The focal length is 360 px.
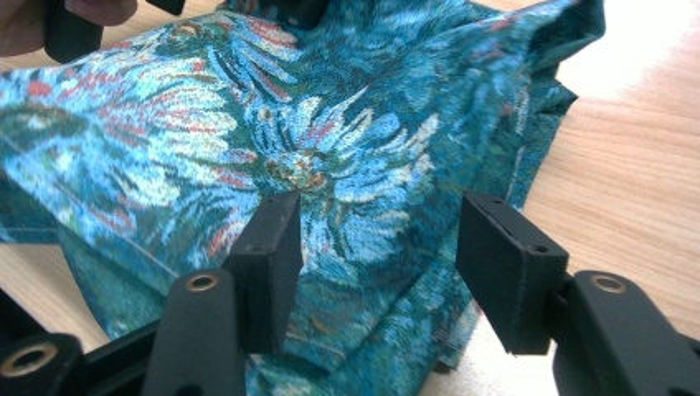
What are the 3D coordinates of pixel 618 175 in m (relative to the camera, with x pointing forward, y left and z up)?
(0.162, -0.123, 0.011)

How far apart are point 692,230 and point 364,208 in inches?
5.43

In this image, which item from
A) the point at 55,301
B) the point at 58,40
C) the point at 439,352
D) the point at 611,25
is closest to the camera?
the point at 439,352

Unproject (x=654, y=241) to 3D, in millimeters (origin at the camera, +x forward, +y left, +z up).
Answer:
(142, -123, -17)

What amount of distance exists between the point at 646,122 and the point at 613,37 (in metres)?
0.081

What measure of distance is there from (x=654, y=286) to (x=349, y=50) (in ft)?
0.562

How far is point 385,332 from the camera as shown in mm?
100

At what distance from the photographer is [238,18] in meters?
0.195

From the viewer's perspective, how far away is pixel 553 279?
72 millimetres

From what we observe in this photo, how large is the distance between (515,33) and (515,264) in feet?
0.411

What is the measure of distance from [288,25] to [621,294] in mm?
201

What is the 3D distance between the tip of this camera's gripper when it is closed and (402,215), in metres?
0.009

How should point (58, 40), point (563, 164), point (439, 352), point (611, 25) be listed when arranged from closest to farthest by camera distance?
point (439, 352)
point (563, 164)
point (58, 40)
point (611, 25)

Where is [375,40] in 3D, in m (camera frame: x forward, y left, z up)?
(0.192, -0.015, 0.085)

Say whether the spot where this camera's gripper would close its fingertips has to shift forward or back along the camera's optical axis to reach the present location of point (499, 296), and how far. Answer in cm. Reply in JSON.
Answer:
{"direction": "back", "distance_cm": 3.2}

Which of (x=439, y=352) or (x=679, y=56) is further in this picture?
(x=679, y=56)

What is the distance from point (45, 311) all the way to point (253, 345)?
0.369ft

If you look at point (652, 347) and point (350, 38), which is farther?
point (350, 38)

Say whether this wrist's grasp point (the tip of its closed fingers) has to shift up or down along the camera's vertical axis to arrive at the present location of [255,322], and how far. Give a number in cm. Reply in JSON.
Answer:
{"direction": "down", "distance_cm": 1.7}

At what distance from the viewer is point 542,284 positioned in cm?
7.2

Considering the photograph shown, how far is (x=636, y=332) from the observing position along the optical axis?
55 mm

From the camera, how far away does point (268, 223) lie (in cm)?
8.4

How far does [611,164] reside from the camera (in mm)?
166

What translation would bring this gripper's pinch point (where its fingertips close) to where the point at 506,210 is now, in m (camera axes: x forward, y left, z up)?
(-0.023, -0.031, 0.005)

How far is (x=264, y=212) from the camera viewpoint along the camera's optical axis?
0.295ft

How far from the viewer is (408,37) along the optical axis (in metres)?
0.184

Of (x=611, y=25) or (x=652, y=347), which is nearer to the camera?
(x=652, y=347)
